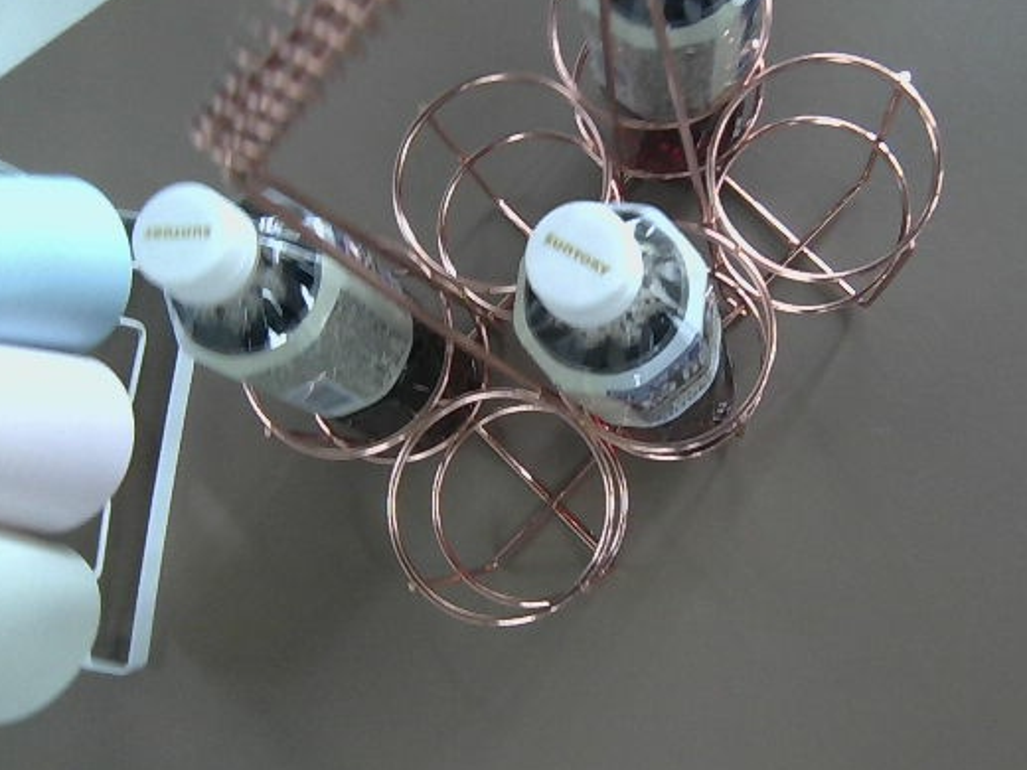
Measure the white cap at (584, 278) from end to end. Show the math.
Real span ≈ 3.4 cm
Opposite edges: (584, 202), (584, 326)
Span in the image = 326 - 202 = 124 px
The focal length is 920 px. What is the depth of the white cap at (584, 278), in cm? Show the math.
Distance from the camera = focal length * real span / span in the image = 920 * 3.4 / 124 = 25.2 cm
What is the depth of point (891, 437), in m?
0.442
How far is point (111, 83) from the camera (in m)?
0.512
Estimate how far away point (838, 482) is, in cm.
44.3
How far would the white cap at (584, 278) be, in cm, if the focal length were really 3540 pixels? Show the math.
Distance from the camera = focal length * real span / span in the image = 3540 * 3.4 / 124 = 97.1 cm
